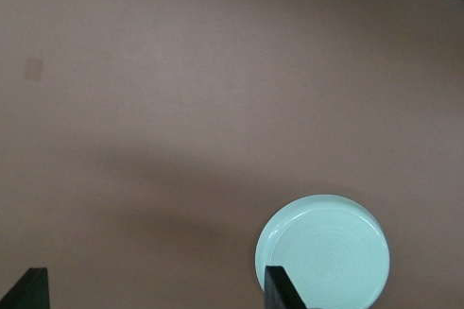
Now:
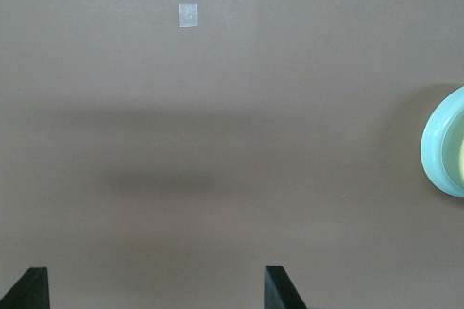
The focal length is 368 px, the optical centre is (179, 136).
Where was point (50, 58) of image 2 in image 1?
out of view
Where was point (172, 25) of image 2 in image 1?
[17, 78]
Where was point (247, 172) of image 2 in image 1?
[68, 240]
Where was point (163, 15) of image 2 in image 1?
[11, 66]
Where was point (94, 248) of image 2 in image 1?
out of view
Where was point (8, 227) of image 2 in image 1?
out of view
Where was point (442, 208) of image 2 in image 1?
out of view
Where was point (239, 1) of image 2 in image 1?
[85, 68]
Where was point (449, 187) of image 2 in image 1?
hidden
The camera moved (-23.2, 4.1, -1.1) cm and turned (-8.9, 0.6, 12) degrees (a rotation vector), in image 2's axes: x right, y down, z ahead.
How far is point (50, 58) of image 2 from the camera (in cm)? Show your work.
Match in image 1: out of view, so can't triangulate
Depth ≈ 49.1 cm
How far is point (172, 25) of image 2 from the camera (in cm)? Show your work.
Match in image 1: (17, 78)
Lens distortion: small
Without the rotation = (17, 78) rotated by (8.9, -0.6, -12) degrees = (-7, 55)
Parallax in x = -7 − 172 = -179 px
Pixels from centre = -7 − 179 = -186 px
Depth = (focal length × move right − pixels from centre × move ahead) ÷ parallax = (368 × (-23.2) − (-186) × (-1.1)) ÷ (-179) = (-8537.6 − 204.6) ÷ (-179) = -8742.2 ÷ (-179) = 48.8 cm
